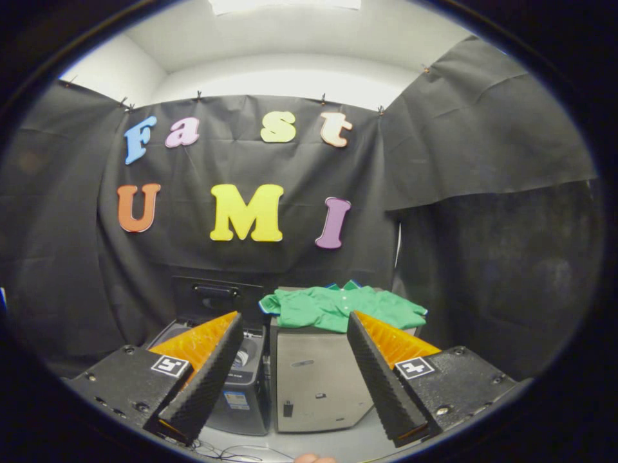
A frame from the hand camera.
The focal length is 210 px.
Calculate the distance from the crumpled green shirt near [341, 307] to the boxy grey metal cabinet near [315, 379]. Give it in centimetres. 26
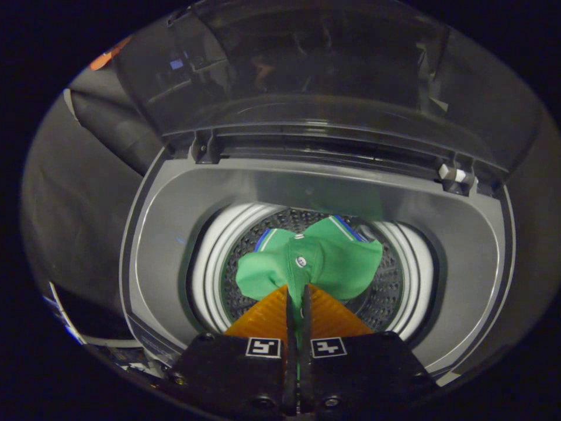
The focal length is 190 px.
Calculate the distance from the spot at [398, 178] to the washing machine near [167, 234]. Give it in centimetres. 24
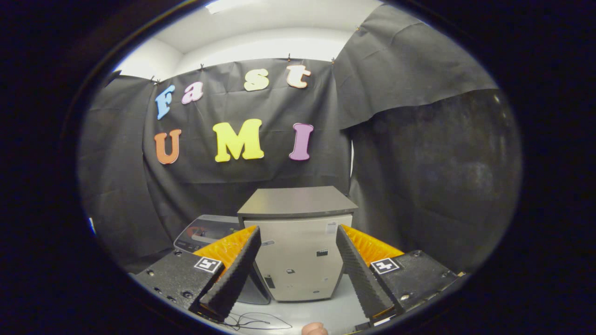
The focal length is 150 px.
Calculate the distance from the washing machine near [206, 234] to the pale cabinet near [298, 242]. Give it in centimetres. 50
